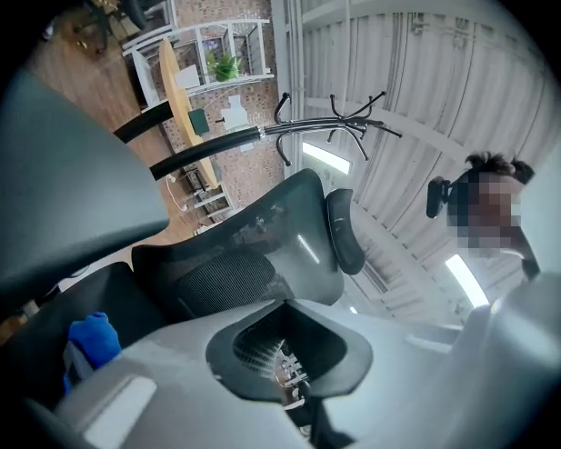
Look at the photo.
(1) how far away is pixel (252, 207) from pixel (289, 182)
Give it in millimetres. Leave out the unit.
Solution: 124
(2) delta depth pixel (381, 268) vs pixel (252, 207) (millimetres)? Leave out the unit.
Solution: 2019
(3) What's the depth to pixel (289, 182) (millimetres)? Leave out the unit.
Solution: 349
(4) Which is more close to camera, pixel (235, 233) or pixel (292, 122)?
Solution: pixel (235, 233)
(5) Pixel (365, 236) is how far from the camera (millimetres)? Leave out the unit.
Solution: 2465
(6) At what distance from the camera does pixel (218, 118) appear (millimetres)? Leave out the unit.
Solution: 2099
